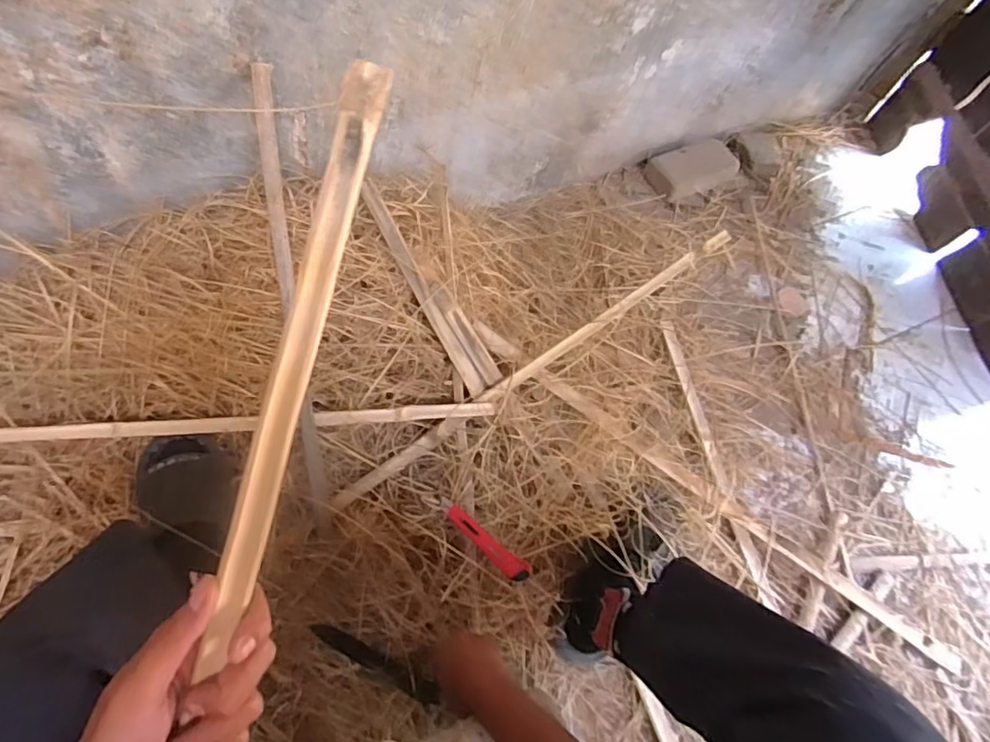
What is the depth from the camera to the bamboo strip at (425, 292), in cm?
92.1
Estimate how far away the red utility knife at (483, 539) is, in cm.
82.6
